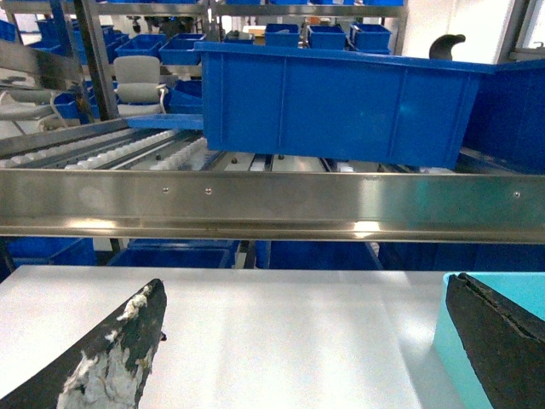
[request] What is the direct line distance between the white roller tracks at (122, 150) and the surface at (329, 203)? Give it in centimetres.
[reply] 56.4
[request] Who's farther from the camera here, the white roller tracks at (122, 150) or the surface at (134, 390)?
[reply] white roller tracks at (122, 150)
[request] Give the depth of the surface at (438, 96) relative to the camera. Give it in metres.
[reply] 0.550
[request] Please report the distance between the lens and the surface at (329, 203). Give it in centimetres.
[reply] 46.4
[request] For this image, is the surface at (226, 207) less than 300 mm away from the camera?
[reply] no
